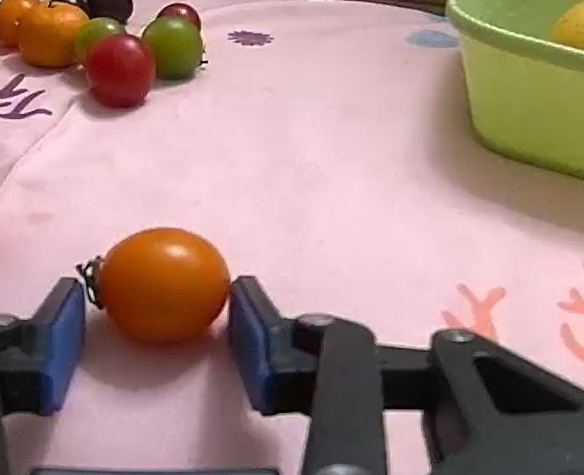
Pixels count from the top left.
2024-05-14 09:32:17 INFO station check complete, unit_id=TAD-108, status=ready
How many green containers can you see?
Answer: There is one green container.
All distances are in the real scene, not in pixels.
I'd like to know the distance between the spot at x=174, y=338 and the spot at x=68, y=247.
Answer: 2.5 inches
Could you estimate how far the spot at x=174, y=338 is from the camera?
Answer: 5.6 inches
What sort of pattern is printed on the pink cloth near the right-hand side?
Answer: Orange, coral-like branching shapes
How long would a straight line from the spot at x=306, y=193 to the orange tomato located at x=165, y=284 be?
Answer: 3.8 inches
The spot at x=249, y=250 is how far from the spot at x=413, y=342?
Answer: 2.3 inches
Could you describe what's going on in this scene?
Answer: A dark gripper with blue-lined fingers is positioned around a small orange tomato on a pale pink cloth with printed designs. Behind it, a group of small red, green, orange and dark fruits sits at the upper left. A light green container with something yellow inside stands at the upper right.
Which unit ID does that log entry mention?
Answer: The log entry gives the unit ID as TAD-108.
